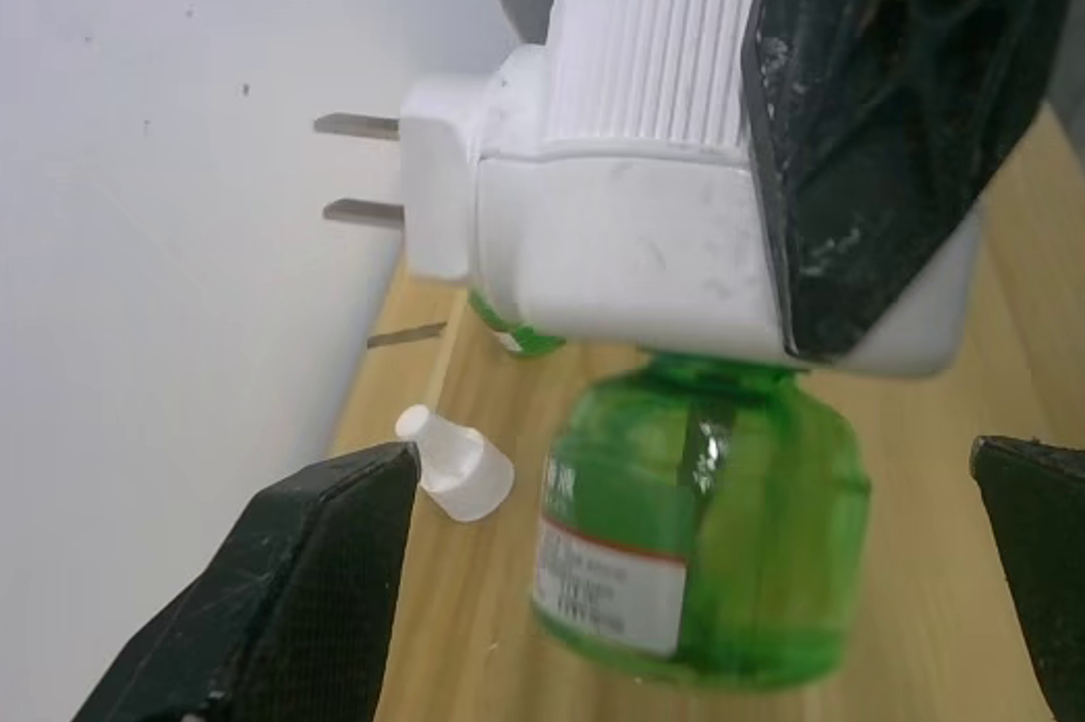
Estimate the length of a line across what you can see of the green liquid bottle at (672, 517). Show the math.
Actual size ≈ 4.1 cm
Opposite edges: (542, 502), (863, 541)
Apparent size = √((863 − 542)² + (541 − 502)²) = 323 px
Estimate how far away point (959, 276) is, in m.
0.081
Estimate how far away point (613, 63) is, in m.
0.084
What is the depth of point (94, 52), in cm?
29.9
